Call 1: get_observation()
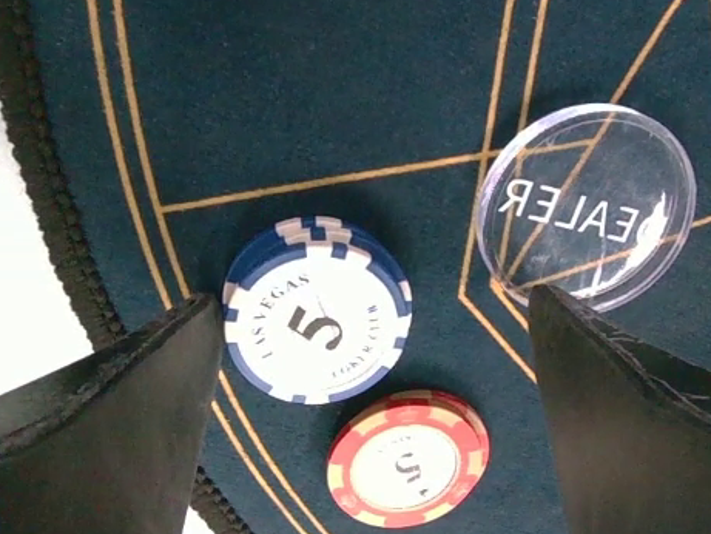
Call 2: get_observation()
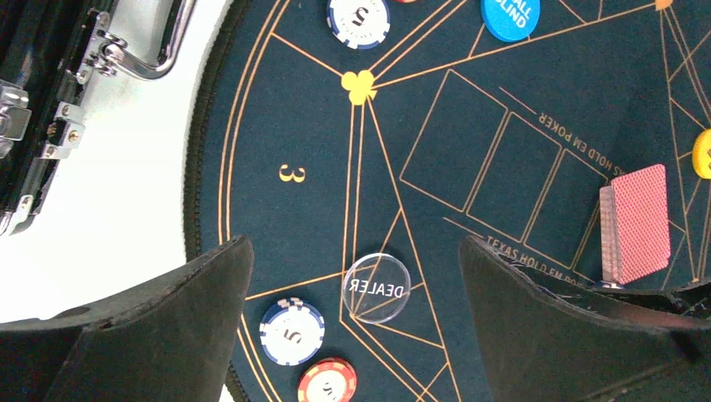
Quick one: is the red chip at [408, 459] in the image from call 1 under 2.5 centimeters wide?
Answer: nope
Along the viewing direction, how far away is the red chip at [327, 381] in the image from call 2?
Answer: Roughly 24.8 centimeters.
